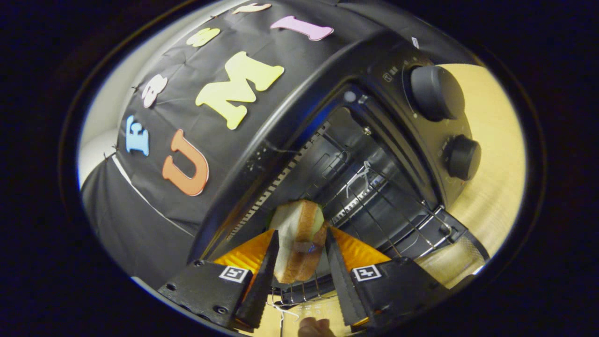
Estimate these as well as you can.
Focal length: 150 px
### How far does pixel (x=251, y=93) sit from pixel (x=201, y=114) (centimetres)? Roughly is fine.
Around 25 cm, point to point.

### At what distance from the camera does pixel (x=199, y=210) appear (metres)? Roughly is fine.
About 0.64 m.

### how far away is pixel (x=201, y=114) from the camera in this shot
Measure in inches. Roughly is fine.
It's roughly 20 in from the lens.

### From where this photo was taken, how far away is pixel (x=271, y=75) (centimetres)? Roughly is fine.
46 cm.

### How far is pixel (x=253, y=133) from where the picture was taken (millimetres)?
About 538 mm from the camera.

